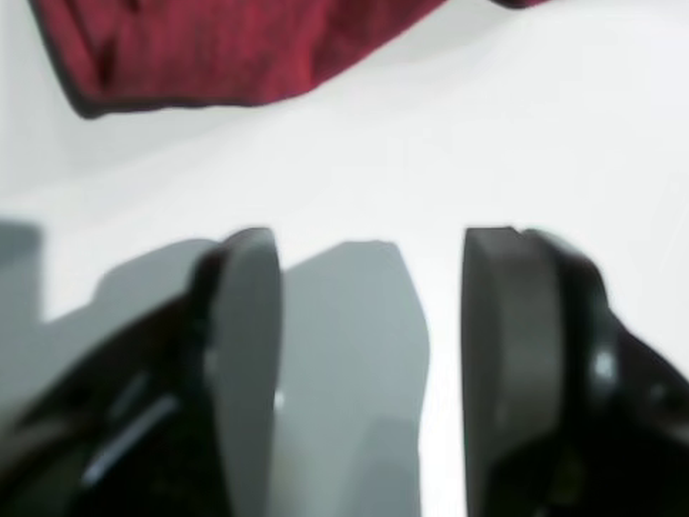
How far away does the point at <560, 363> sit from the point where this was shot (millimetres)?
79 millimetres

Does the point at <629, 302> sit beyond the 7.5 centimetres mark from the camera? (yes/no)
Yes

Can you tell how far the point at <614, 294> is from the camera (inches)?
5.9 inches

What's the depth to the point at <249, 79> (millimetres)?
133 millimetres

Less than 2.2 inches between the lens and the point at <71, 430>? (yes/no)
No

